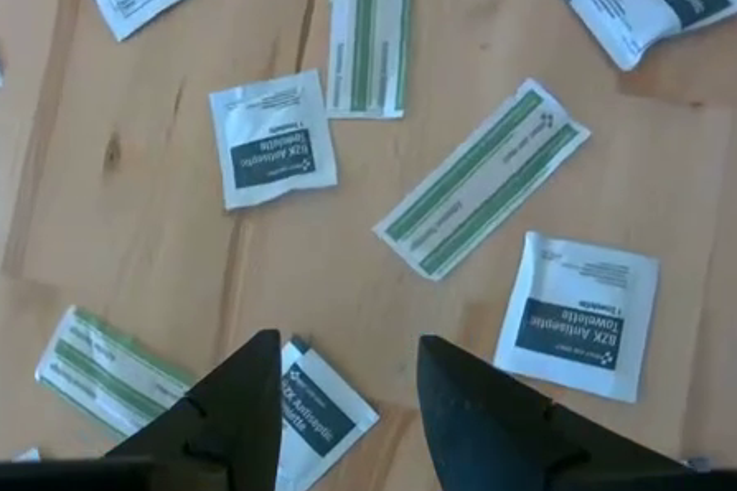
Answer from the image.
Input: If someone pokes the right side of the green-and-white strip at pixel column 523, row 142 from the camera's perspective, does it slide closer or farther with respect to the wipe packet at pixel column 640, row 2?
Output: Farther
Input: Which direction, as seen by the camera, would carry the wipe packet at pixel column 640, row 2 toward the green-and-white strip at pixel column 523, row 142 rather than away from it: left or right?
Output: Left
